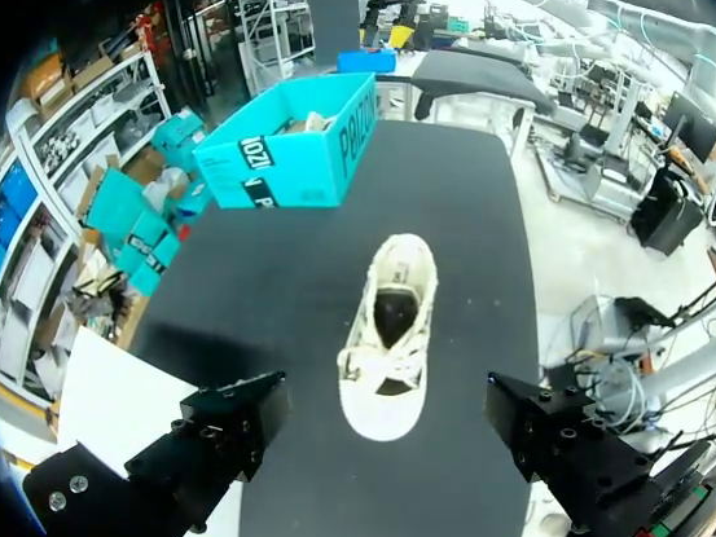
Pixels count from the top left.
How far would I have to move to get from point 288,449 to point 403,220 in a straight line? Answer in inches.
about 15.4 in

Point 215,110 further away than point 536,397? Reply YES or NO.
YES

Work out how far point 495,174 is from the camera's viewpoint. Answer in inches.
about 21.1 in

